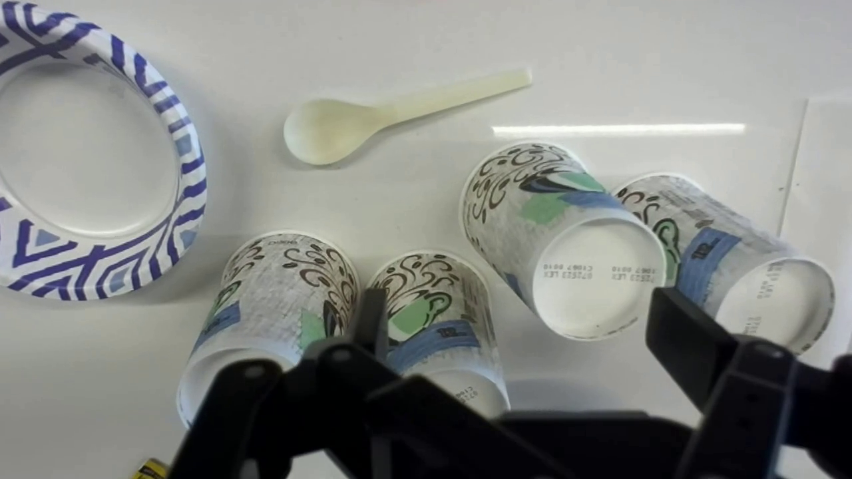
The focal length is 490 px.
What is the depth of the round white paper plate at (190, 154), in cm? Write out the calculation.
Physical span ≈ 14.2 cm
Opposite edges: (103, 29), (103, 299)
Apparent span = 299 - 29 = 270 px
Depth = focal length × physical span / apparent span = 490 × 14.2 / 270 = 25.8 cm
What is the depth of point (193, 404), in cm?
22.0
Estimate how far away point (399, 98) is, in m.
0.286
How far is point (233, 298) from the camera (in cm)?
24.4
